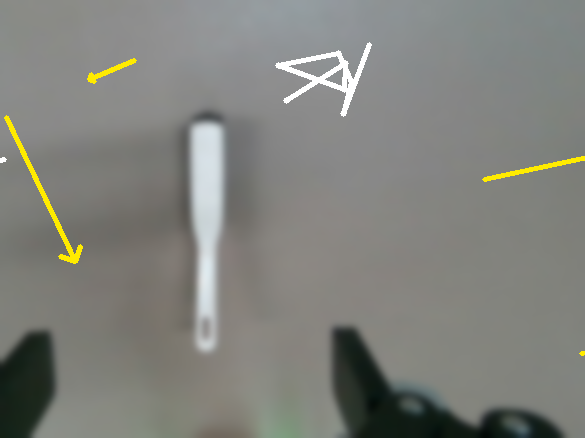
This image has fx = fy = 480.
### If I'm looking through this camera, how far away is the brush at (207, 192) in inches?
22.4 inches

